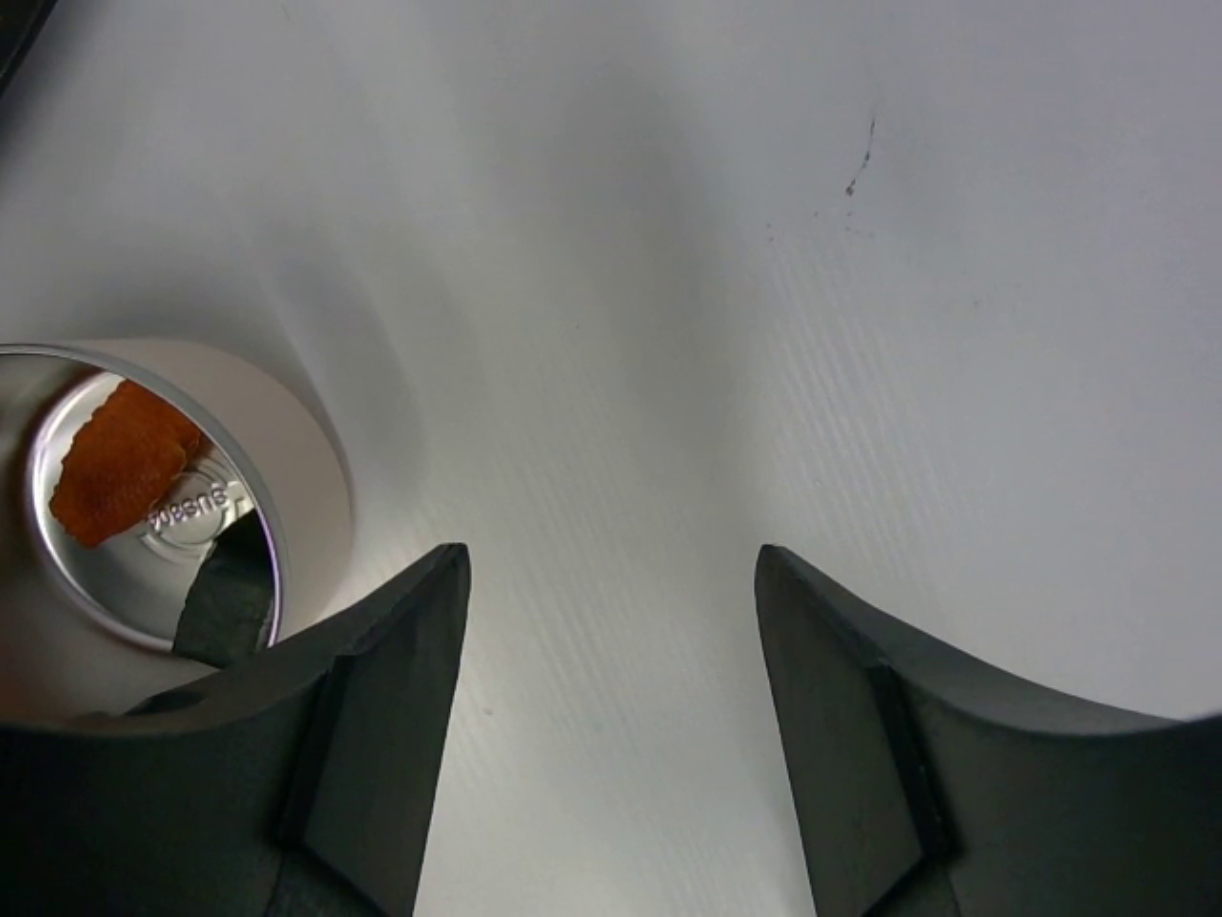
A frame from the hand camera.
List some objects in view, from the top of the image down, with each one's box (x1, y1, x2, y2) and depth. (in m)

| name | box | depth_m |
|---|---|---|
| white metal cup | [0, 338, 351, 720] | 0.236 |
| orange-brown chunk | [50, 380, 202, 548] | 0.230 |
| black object | [172, 512, 275, 669] | 0.211 |

